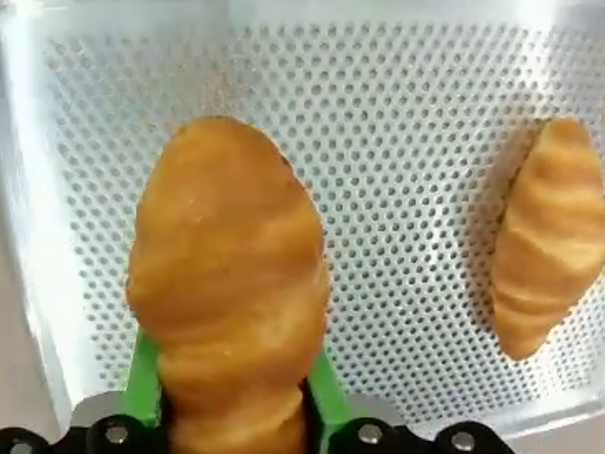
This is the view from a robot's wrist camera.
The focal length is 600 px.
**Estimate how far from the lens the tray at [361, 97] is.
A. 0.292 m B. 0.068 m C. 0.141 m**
A

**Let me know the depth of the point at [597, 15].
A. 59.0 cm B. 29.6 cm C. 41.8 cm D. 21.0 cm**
B

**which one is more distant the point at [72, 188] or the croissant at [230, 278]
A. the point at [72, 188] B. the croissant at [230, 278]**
A

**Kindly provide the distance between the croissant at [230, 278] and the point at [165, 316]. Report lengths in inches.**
0.6 in.

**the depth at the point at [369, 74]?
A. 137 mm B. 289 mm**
B

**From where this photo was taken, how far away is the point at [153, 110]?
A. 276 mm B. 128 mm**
A

